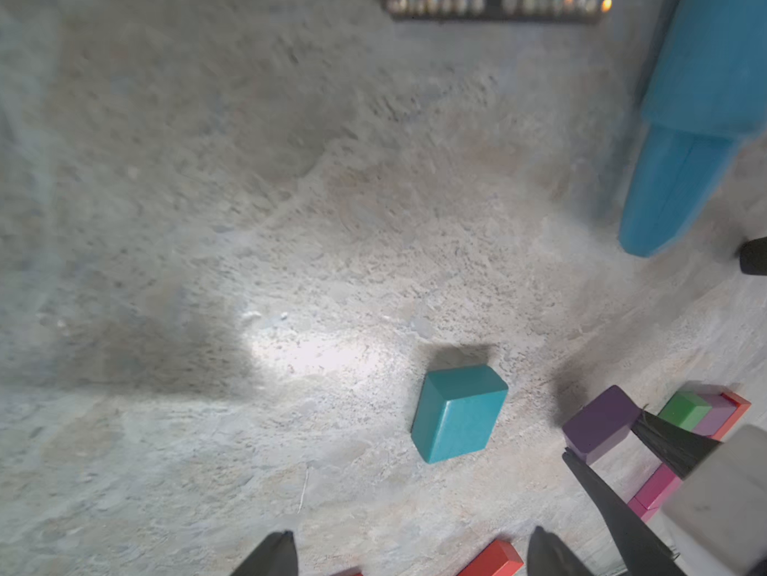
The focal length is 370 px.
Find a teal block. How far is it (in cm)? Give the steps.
Location: (457, 412)
Endpoints: (446, 459), (470, 366)
Size in the image = √((470 − 446)² + (459 − 366)²) = 96 px
True size ≈ 3.4 cm
Distance = focal length × true size / size in the image = 370 × 3.4 / 96 = 13.1 cm
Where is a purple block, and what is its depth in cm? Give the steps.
Location: (602, 421)
Endpoints: (571, 450), (631, 399)
Size in the image = √((631 − 571)² + (450 − 399)²) = 79 px
True size ≈ 3.8 cm
Distance = focal length × true size / size in the image = 370 × 3.8 / 79 = 17.8 cm
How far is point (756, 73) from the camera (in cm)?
8.9
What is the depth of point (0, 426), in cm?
8.2
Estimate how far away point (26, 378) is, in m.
0.08
